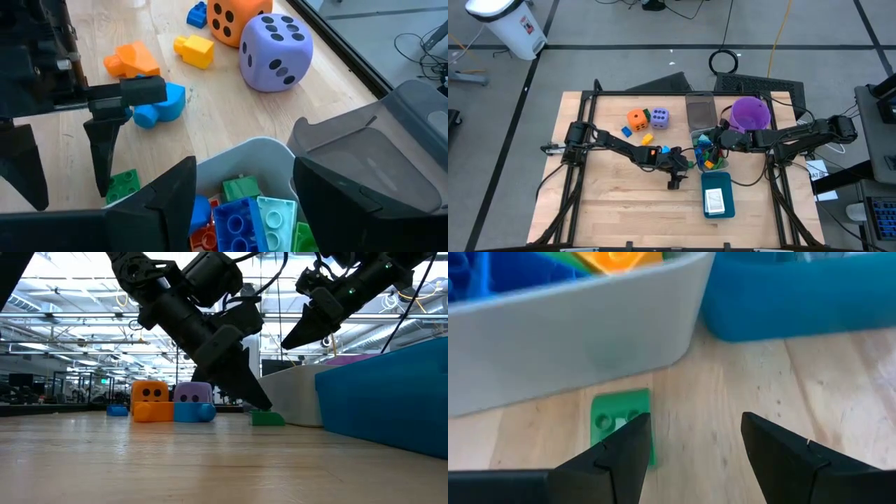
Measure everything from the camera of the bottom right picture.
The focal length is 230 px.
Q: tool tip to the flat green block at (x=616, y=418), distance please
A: 44 mm
